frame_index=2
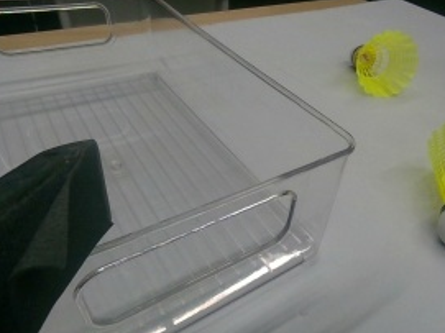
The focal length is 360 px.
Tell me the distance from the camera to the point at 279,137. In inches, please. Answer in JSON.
{"estimate_in": 7.9}
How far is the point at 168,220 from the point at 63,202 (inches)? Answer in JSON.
{"estimate_in": 1.8}
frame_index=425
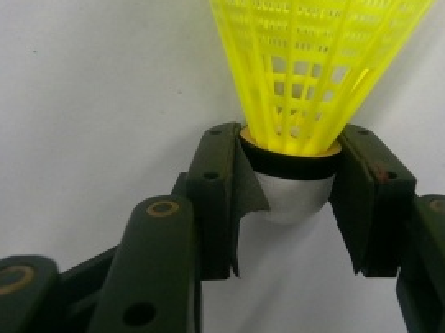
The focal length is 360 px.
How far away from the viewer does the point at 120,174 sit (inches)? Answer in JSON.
{"estimate_in": 4.2}
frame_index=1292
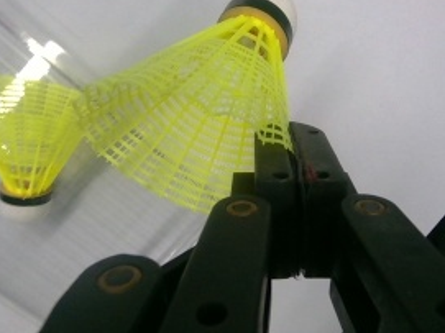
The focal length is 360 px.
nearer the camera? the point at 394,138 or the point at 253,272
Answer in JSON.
{"estimate": "point at 253,272"}
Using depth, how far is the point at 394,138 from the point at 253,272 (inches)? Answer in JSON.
{"estimate_in": 9.0}
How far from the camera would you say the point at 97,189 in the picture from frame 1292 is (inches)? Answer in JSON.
{"estimate_in": 9.6}
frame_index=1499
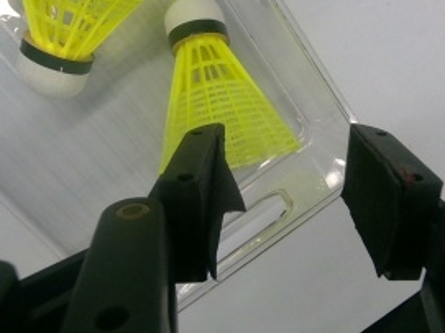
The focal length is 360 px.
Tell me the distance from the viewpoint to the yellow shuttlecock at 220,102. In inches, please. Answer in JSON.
{"estimate_in": 5.5}
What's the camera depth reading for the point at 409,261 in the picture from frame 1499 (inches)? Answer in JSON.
{"estimate_in": 3.2}
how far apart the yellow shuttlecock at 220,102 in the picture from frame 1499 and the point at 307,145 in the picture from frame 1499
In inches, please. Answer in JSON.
{"estimate_in": 2.9}
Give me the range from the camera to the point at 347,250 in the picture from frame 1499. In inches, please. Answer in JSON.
{"estimate_in": 8.4}
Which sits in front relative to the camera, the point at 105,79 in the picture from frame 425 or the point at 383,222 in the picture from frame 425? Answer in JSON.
{"estimate": "point at 383,222 in the picture from frame 425"}
